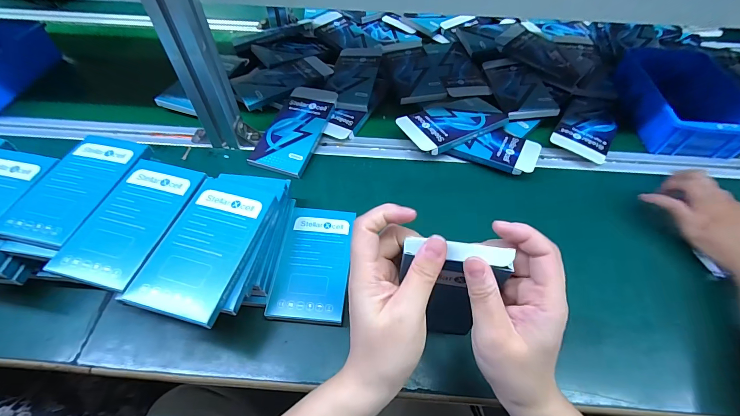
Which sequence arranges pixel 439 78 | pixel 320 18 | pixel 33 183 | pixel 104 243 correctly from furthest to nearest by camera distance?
1. pixel 320 18
2. pixel 439 78
3. pixel 33 183
4. pixel 104 243

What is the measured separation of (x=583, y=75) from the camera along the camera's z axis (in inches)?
21.48

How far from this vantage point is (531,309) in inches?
8.97

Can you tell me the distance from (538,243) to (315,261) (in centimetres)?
22.9

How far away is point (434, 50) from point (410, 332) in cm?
54.4

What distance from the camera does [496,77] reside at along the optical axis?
1.863 feet

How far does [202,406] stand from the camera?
1.599 ft

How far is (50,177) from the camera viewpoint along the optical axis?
13.52 inches

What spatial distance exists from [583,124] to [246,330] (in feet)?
1.772

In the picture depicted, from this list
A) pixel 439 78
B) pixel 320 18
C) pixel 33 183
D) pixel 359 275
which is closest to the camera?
pixel 359 275

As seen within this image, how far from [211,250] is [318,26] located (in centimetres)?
51.7

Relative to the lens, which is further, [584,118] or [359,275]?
[584,118]

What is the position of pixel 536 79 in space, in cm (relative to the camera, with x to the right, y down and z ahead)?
(27.1, -21.0, 54.4)

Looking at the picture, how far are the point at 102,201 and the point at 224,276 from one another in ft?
0.530

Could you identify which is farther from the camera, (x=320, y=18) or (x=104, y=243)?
(x=320, y=18)

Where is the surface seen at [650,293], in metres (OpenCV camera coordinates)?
(0.305, 0.093, 0.363)

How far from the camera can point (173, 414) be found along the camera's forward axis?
481mm

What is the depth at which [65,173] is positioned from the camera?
0.346 metres

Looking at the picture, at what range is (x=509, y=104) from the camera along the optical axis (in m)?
0.514

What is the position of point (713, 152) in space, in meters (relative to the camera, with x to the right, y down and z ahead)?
(0.500, -0.081, 0.487)

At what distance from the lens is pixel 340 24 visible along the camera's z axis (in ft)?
2.139

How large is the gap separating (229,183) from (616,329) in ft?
1.413

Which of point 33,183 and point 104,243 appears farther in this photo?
point 33,183
